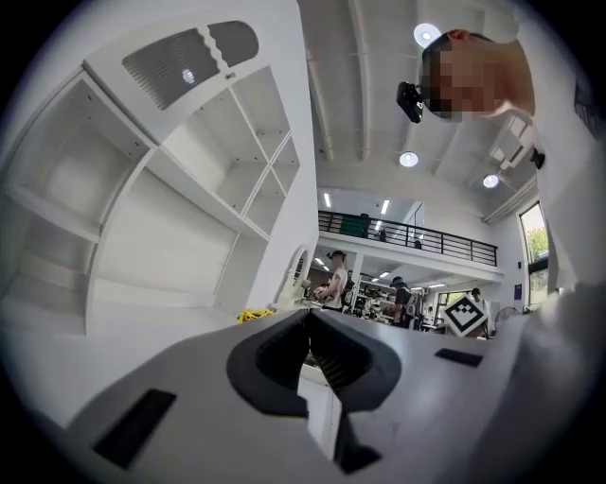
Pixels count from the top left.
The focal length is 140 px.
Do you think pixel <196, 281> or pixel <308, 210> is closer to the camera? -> Pixel <196, 281>
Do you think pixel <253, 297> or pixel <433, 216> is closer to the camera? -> Pixel <253, 297>
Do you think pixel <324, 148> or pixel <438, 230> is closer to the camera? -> Pixel <438, 230>
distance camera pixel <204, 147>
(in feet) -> 1.7 ft
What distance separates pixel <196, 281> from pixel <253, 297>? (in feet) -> 1.9 ft
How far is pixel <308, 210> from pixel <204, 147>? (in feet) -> 5.3 ft
